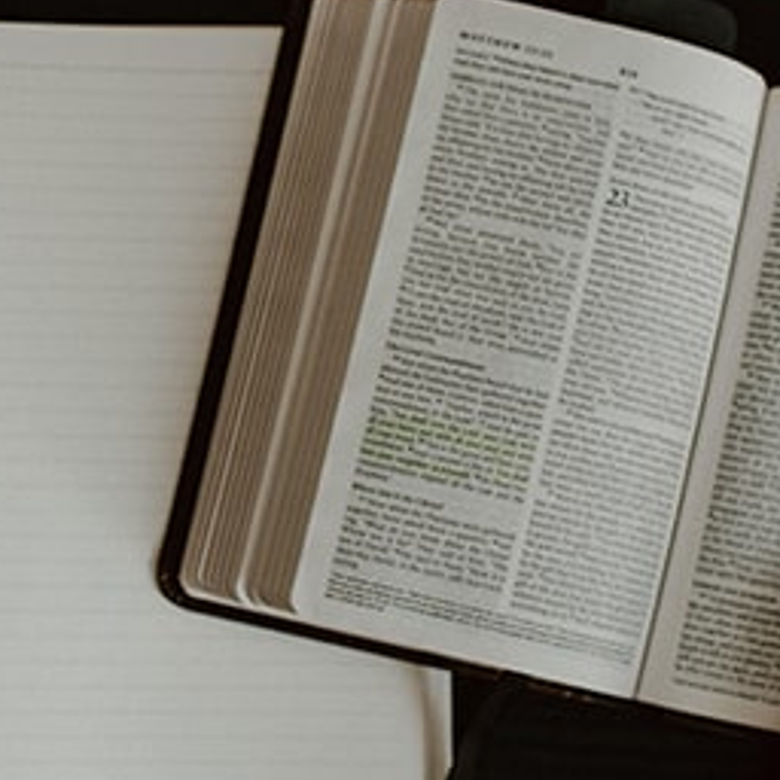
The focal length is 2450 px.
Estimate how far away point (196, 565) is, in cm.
59.3
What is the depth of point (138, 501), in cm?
59.6
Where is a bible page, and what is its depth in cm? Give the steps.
Position in the image: (534, 342)
Endpoints: (467, 659), (607, 25)
Apparent size = √((607 − 467)² + (659 − 25)²) = 649 px
Physical size ≈ 15.5 cm
Distance = focal length × physical size / apparent size = 2450 × 15.5 / 649 = 58.5 cm
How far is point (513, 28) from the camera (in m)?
0.587
